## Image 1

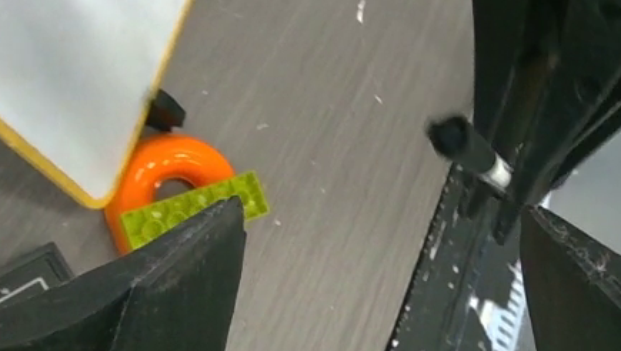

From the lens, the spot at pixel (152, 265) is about 10.3 cm away.
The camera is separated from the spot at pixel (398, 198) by 54.5 cm.
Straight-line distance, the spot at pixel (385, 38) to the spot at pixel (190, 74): 20.5 cm.
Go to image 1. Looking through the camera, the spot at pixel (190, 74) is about 47.6 cm away.
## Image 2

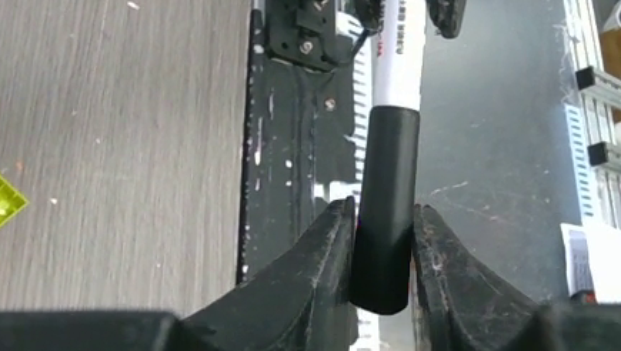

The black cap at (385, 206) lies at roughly 12.6 cm from the camera.
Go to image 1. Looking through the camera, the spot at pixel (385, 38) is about 58.8 cm away.
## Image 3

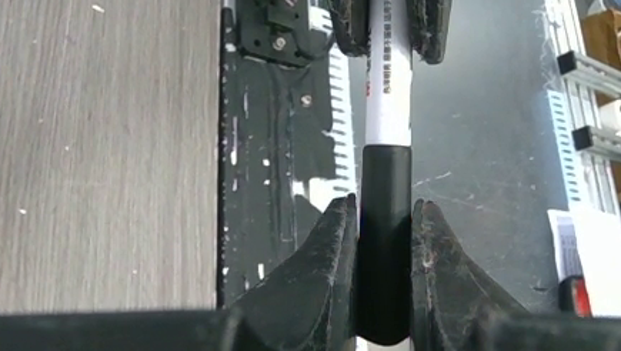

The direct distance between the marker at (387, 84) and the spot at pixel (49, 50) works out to 37.0 cm.
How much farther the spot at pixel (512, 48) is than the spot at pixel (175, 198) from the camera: 31.1 cm.
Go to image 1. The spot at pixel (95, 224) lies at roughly 41.6 cm from the camera.
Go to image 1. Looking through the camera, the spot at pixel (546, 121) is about 19.2 cm away.
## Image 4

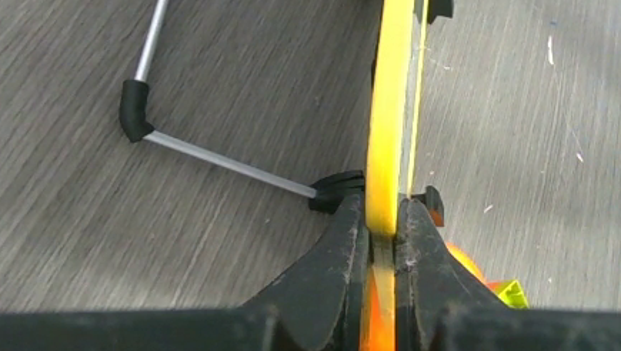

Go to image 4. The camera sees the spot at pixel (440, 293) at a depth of 8.6 cm.
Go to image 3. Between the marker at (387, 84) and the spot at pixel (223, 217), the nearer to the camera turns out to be the marker at (387, 84).
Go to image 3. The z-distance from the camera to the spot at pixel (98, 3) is 46.9 cm.
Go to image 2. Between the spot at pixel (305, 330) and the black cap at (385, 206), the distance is 5.1 cm.
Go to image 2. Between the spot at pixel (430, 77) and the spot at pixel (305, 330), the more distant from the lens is the spot at pixel (430, 77).
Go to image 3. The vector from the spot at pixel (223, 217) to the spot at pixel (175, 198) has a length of 4.0 cm.
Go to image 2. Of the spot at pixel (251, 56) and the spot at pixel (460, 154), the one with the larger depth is the spot at pixel (460, 154).
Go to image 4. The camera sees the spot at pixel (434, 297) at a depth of 8.5 cm.
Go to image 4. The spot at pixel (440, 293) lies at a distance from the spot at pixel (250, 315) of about 5.5 cm.
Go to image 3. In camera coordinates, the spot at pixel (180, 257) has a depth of 45.2 cm.
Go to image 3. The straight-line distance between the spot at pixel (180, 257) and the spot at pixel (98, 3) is 19.6 cm.
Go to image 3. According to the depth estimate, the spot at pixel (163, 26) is 49.5 cm from the camera.
